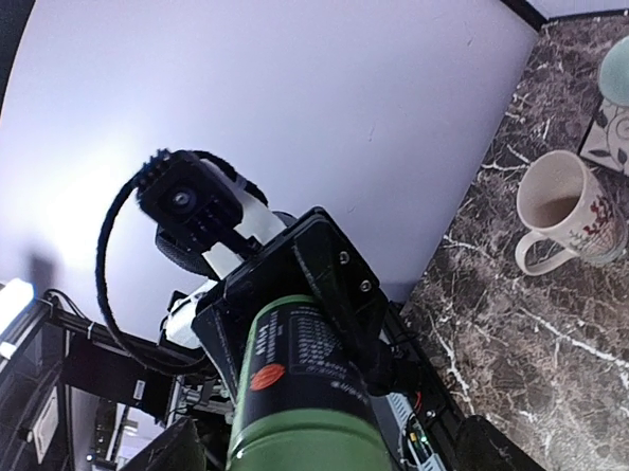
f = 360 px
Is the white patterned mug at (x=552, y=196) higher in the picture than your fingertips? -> Yes.
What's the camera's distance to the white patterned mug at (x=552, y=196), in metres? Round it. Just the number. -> 0.36
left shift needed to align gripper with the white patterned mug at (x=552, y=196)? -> No.
